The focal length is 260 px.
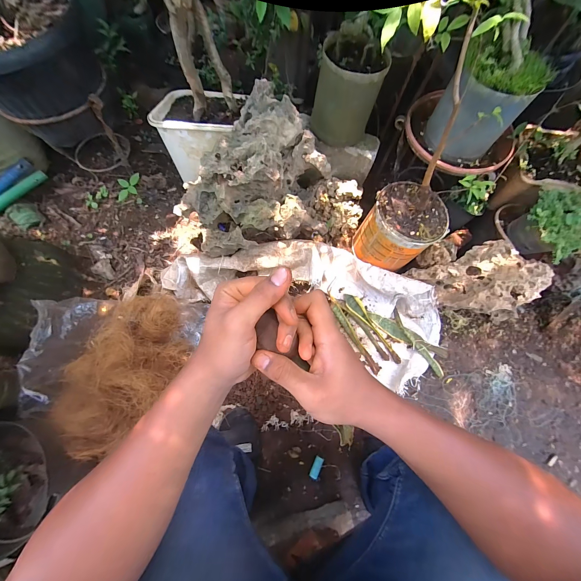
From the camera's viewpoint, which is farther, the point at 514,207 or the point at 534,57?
the point at 514,207

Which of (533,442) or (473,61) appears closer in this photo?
(473,61)

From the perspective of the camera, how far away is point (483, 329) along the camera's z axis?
79.8cm

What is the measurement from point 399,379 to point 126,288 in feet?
2.699

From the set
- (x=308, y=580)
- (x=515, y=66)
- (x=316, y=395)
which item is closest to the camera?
(x=316, y=395)

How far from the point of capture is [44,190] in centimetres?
84.0

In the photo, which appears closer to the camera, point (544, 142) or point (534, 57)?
point (534, 57)

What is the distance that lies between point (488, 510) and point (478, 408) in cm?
64.8

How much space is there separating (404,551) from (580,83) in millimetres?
1310

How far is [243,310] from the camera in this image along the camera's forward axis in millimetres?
204

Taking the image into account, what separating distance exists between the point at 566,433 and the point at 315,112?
1111mm

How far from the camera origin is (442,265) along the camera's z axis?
688mm

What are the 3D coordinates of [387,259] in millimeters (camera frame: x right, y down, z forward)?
(259, -83, 700)

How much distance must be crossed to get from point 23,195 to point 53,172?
0.143 m

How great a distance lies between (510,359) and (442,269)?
37.3 cm

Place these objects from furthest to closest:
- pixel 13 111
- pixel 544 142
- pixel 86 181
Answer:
pixel 86 181 → pixel 544 142 → pixel 13 111

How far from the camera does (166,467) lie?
0.226 m

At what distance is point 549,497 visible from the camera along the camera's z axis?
214 millimetres

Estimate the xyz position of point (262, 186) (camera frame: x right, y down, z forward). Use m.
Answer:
(-0.067, -0.249, 0.629)

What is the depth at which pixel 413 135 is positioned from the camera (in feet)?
2.050

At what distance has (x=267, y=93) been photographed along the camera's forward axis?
0.601 meters

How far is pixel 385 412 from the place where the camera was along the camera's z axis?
0.235 meters

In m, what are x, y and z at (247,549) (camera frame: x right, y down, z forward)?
(-0.056, 0.338, 0.340)
